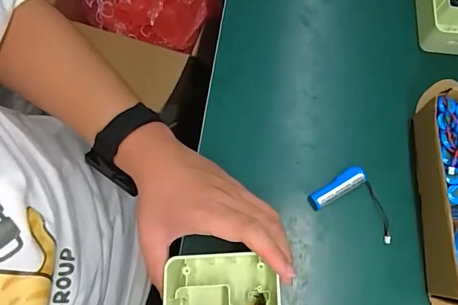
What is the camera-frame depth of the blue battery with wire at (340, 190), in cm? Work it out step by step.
Edges: (308, 197), (391, 237)
True size across the view ≈ 10.1 cm
Size in pixels = √((391 - 308)² + (237 - 197)²) = 92 px
Focal length ≈ 370 px
Distance from the camera = focal length · true size / size in pixels = 370 · 10.1 / 92 = 40.6 cm
